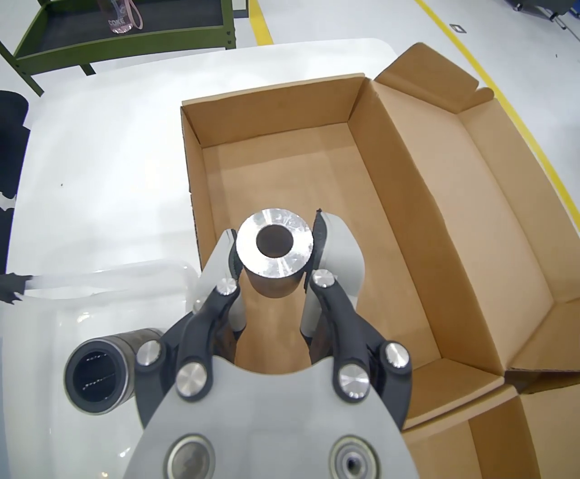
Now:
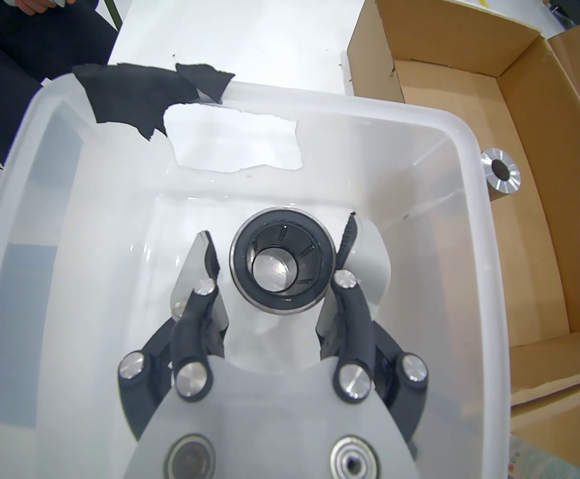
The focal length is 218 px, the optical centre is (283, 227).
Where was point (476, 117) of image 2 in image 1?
[322, 173]
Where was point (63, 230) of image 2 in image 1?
out of view
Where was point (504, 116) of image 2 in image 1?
[353, 161]
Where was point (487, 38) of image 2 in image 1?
[313, 101]
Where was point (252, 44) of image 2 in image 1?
[120, 159]
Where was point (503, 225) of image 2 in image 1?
hidden
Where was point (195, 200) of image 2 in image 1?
[83, 312]
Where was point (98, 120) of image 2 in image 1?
out of view
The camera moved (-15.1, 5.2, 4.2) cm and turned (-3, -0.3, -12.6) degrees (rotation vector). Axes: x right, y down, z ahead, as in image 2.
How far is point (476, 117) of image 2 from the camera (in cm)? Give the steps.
In image 1: (322, 173)
Lens distortion: too large to triangulate
Depth by eye ≈ 22.4 cm
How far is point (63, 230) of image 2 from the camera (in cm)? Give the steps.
In image 1: out of view, so can't triangulate
Depth by eye ≈ 10.1 cm
